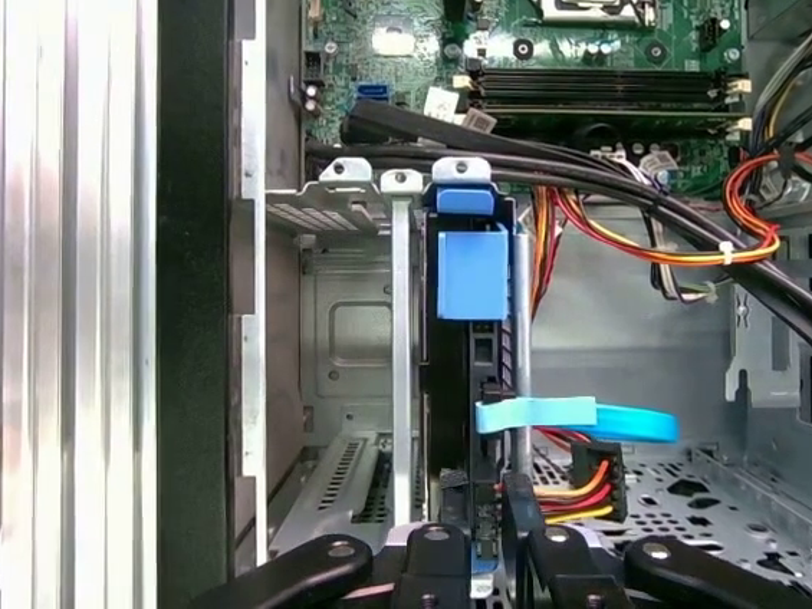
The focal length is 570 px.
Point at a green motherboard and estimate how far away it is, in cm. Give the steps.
Position in the image: (381, 30)
Endpoints: (303, 30), (740, 30)
Apparent size = 740 − 303 = 437 px
Physical size ≈ 24.5 cm
Depth = focal length × physical size ÷ apparent size = 570 × 24.5 ÷ 437 = 32.0 cm
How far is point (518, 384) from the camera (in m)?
0.178
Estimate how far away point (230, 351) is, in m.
0.151
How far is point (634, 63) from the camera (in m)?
0.315
